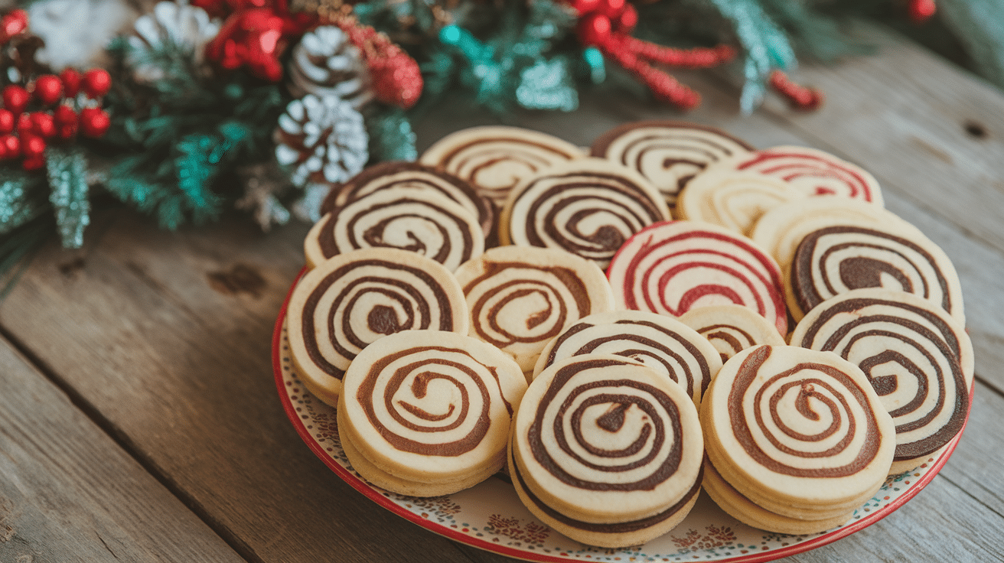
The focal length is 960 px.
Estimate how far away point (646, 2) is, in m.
0.503
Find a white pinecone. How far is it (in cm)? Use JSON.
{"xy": [321, 141], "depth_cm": 40.5}
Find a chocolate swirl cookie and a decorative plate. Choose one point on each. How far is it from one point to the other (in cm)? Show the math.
Chocolate swirl cookie: at (607, 450), depth: about 29.9 cm
Decorative plate: at (549, 543), depth: about 29.6 cm
Offset across the image: about 3.3 cm
Depth offset = 29.9 - 29.6 = 0.3 cm
Total distance = sqrt(offset across the image^2 + depth offset^2) = sqrt(3.3^2 + 0.3^2) = 3.3 cm
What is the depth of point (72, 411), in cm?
36.1
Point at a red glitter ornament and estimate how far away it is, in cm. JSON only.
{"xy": [386, 64], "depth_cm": 41.7}
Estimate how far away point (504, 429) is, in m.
0.309
